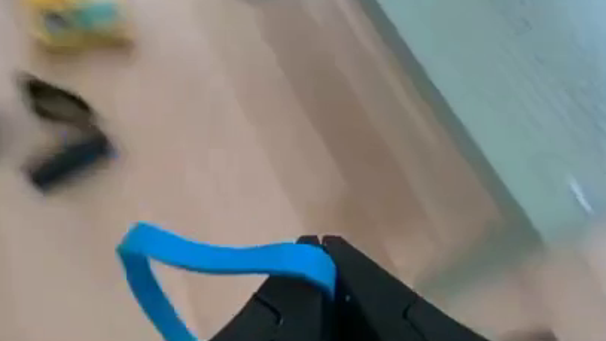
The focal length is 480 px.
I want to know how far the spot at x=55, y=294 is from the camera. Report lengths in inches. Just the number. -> 11.5
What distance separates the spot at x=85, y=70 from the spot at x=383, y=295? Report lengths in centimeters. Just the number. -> 36.2
